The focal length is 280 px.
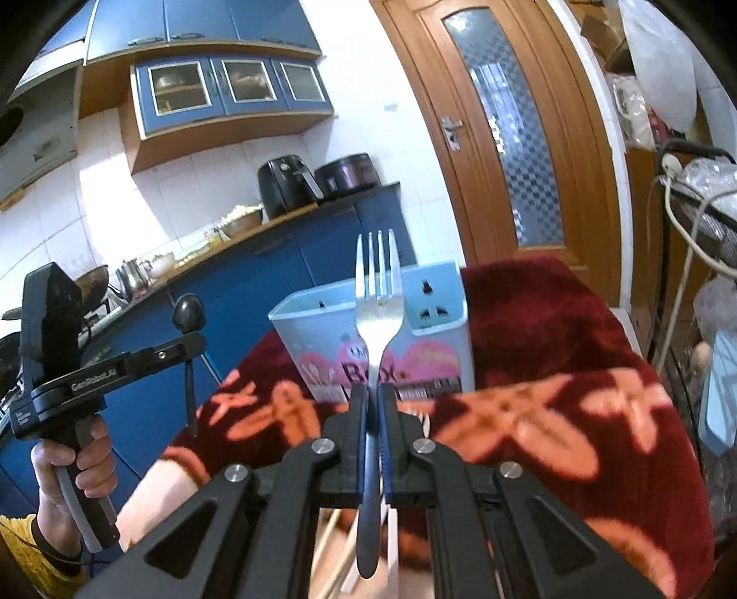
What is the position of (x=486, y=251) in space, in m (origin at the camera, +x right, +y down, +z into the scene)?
(0.610, -0.356, 1.358)

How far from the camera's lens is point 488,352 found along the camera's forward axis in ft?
0.962

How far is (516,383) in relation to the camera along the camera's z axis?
253mm

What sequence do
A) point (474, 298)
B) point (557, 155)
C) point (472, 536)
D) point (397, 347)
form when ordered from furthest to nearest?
point (557, 155) > point (474, 298) > point (397, 347) > point (472, 536)

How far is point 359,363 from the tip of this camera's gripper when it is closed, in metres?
0.133

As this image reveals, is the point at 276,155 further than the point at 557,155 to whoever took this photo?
Yes

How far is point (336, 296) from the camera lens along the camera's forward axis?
30.9 cm

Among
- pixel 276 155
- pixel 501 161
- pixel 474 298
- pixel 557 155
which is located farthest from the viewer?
pixel 276 155

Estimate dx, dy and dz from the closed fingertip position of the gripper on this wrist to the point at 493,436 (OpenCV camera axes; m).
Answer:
(0.096, 0.054, 0.063)

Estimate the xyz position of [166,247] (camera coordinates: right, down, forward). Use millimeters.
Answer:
(-866, -311, 953)

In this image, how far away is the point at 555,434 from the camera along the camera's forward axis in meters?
0.167

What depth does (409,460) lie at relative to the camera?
0.078 m

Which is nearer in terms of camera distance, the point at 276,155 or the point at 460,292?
the point at 460,292

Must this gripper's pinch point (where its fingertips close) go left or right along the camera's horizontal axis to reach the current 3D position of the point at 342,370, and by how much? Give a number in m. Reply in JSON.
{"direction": "left", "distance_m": 0.028}

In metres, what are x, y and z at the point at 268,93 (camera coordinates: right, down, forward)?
(-0.473, -1.065, 0.945)

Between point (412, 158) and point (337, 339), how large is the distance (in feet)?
4.476

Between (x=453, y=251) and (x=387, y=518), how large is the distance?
4.846ft

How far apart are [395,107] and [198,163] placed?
40.21 inches

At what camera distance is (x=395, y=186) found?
141.7 centimetres

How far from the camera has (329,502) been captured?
0.067 meters

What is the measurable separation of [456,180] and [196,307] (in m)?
1.364

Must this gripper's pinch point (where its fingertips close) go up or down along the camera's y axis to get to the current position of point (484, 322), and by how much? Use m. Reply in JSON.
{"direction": "up", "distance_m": 0.034}

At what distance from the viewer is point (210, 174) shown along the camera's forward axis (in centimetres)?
107.1

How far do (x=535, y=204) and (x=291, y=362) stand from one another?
128.6 centimetres

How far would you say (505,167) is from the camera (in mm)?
1072

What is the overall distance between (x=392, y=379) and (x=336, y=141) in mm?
1621

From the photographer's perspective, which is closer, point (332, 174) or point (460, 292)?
point (460, 292)
